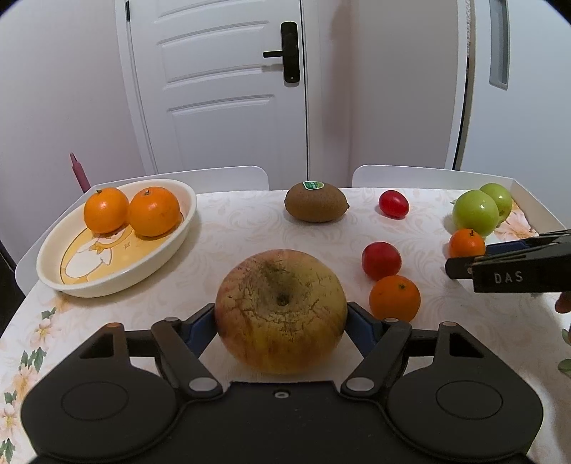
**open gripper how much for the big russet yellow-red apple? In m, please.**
0.065 m

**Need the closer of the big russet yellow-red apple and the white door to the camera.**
The big russet yellow-red apple

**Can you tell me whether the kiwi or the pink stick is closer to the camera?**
The kiwi

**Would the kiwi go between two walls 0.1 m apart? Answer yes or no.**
Yes

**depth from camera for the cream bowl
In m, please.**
0.207 m

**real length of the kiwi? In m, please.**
0.063 m

